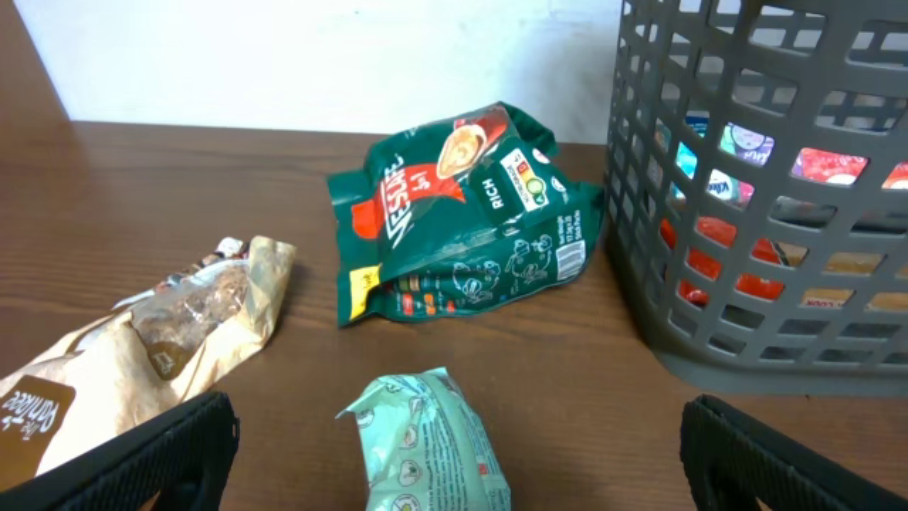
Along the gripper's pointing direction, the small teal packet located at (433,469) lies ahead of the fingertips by 0.069 meters.
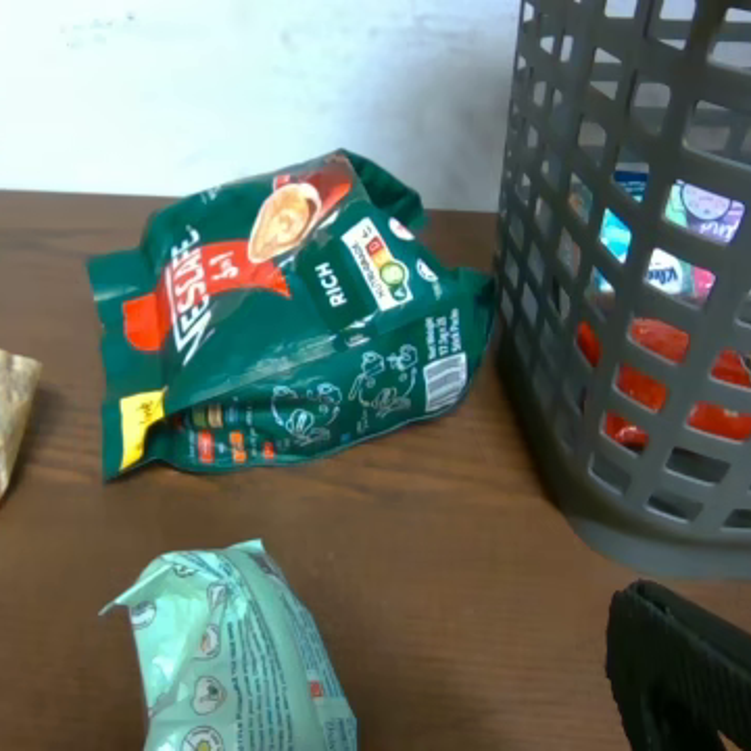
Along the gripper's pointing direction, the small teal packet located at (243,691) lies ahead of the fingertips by 0.069 meters.
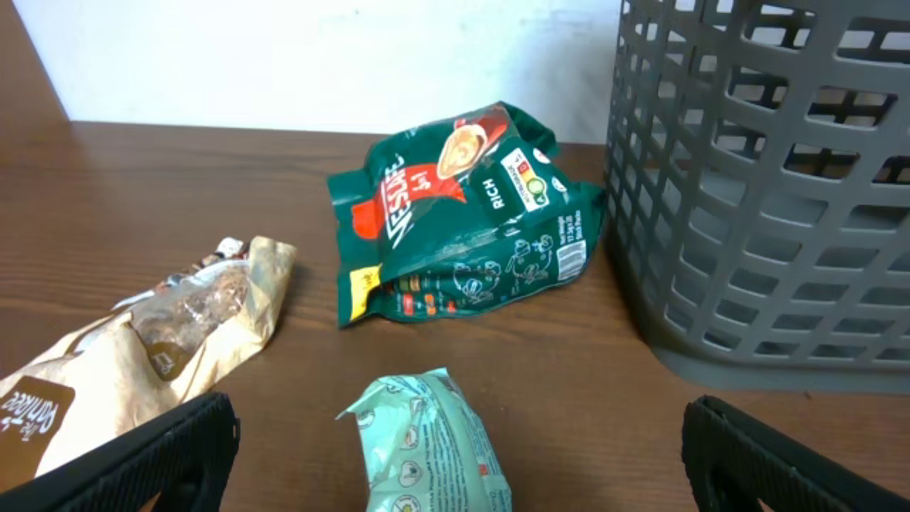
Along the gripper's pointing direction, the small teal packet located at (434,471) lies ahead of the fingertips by 0.069 meters.
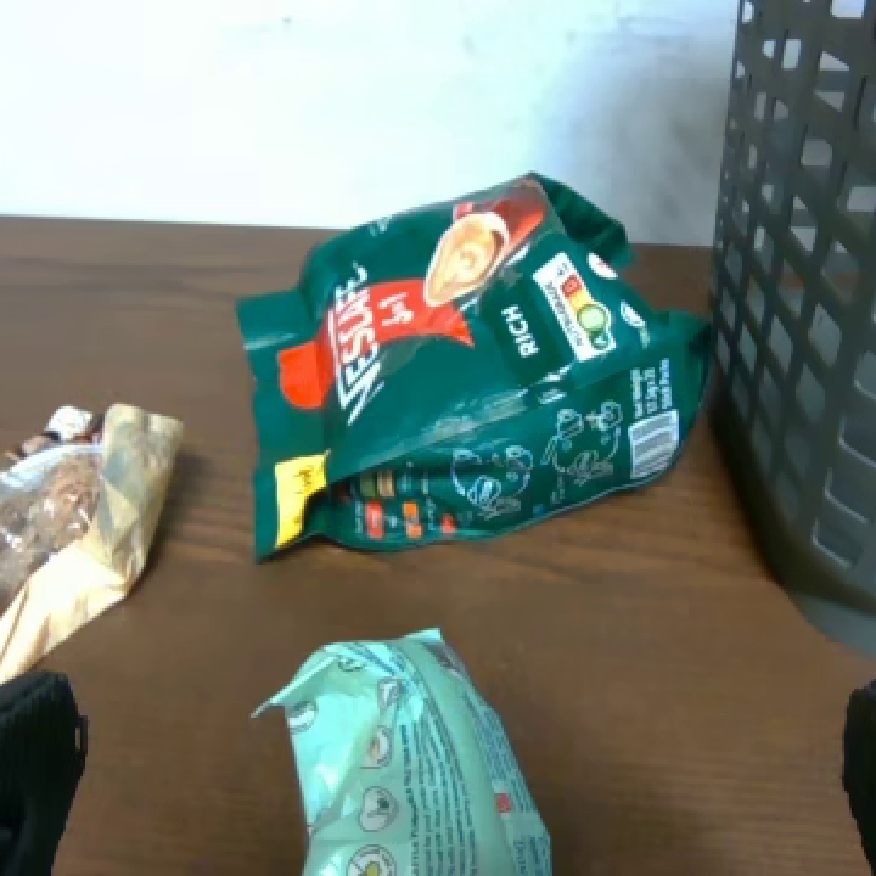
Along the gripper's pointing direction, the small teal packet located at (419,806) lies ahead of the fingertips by 0.069 meters.
